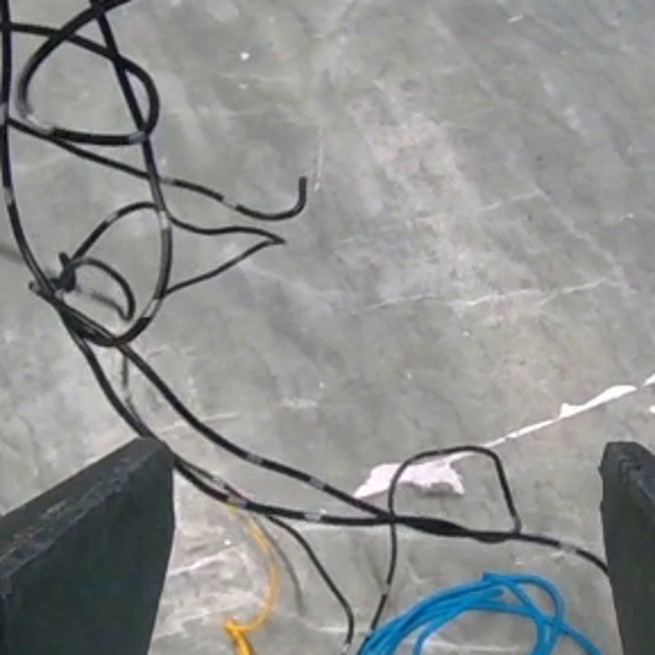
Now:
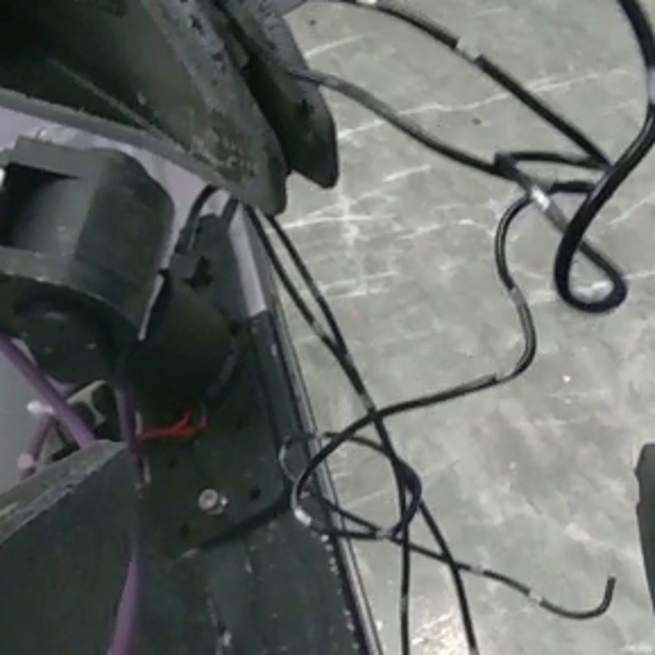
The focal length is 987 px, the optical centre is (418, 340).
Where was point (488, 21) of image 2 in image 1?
out of view
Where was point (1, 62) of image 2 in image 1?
moved
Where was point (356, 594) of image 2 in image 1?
out of view
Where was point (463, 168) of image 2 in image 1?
out of view
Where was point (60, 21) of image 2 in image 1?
moved
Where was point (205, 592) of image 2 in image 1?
out of view
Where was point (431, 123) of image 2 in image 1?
out of view
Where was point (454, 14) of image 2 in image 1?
out of view
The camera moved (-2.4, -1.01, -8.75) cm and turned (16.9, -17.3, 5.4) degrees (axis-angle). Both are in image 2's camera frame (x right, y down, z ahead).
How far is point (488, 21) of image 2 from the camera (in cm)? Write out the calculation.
Match in image 1: out of view, so can't triangulate
Estimated depth ≈ 56.5 cm
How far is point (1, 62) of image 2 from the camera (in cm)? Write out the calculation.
Match in image 1: it moved, so can't triangulate
Estimated depth ≈ 17.1 cm
